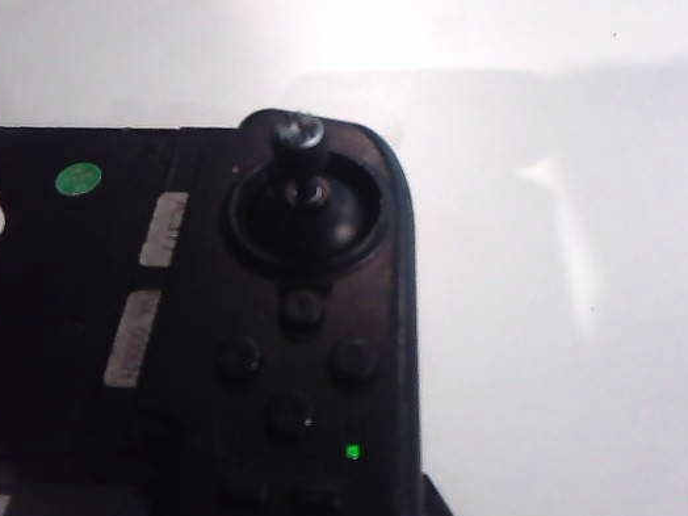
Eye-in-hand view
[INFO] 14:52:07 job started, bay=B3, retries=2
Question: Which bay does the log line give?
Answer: The log line gives bay B3.

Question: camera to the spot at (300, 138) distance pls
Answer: ~9.4 centimeters

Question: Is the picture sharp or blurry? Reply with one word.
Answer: Blurry

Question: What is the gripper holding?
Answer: No gripper is visible.

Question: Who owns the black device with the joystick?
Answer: The photo can't show who owns it.

